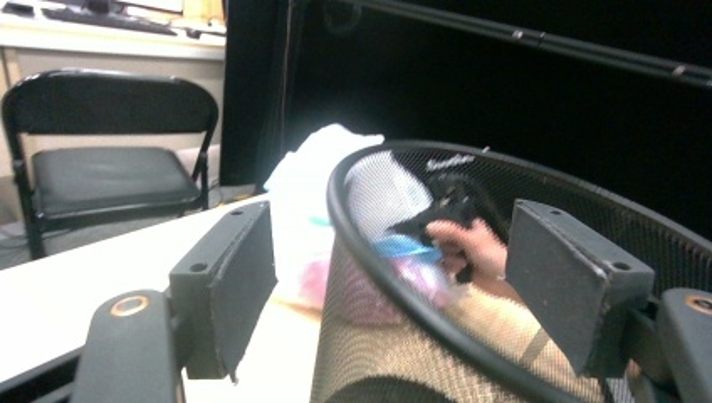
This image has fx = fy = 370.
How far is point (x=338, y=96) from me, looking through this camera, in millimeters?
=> around 1696 mm
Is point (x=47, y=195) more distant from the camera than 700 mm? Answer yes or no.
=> yes
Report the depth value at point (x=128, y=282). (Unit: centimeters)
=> around 43.8 cm
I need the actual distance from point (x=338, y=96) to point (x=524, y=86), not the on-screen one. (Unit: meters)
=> around 0.813 m
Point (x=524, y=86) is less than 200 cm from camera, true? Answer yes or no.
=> yes
